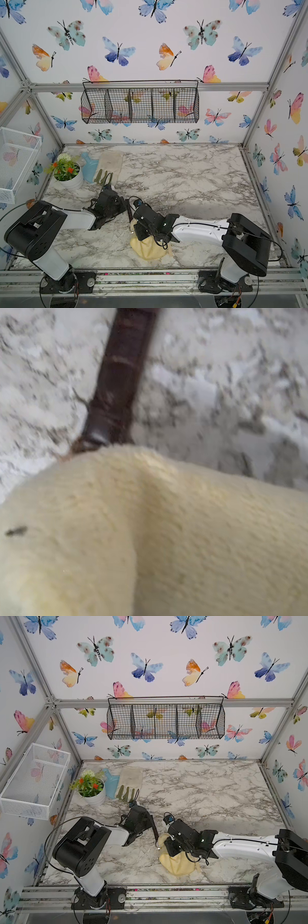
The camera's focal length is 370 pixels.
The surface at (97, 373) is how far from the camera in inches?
6.3 inches
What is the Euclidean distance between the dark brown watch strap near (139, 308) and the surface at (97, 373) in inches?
1.2 inches
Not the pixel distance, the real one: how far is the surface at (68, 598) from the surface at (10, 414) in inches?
4.5 inches
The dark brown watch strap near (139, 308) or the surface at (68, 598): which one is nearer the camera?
The surface at (68, 598)
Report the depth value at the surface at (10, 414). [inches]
6.4 inches
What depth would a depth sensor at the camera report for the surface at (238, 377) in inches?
6.2 inches
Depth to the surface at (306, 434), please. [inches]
6.1 inches
